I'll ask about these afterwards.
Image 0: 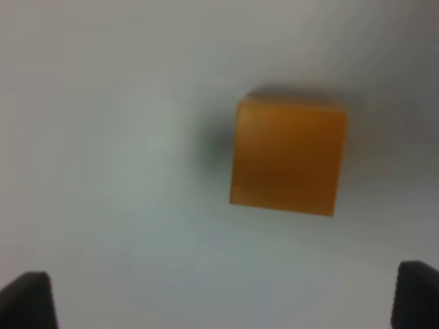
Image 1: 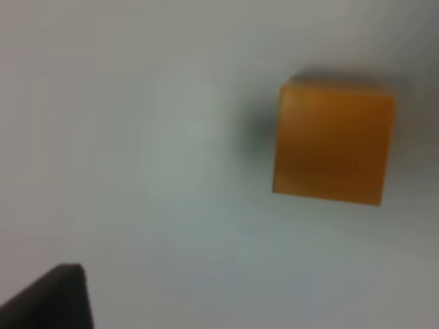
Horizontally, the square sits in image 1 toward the right.
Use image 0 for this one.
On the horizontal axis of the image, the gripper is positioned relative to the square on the left.
